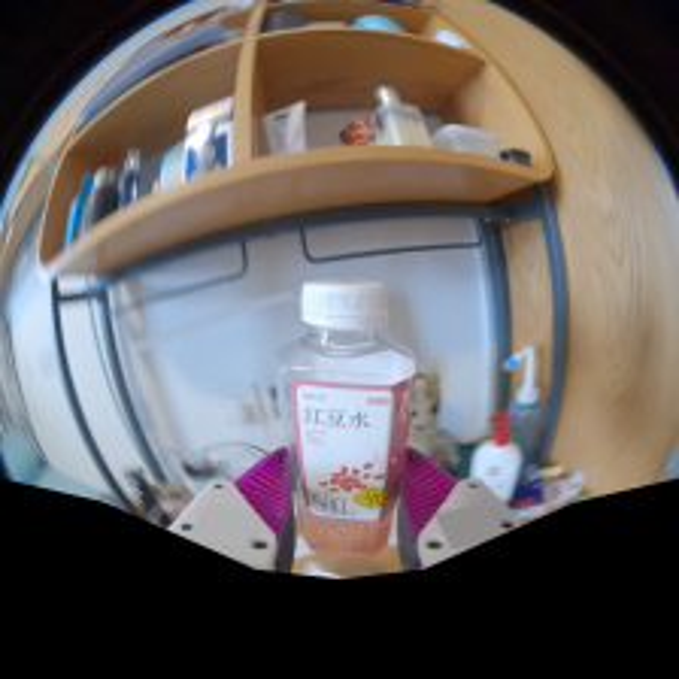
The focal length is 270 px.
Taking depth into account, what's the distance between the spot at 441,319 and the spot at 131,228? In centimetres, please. 53.8 centimetres
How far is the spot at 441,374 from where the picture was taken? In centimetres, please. 52.2 centimetres
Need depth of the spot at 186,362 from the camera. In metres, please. 0.467 metres
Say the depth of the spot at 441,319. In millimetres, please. 505 millimetres
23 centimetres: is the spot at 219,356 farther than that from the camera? yep
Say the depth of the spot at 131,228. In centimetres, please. 21.0 centimetres
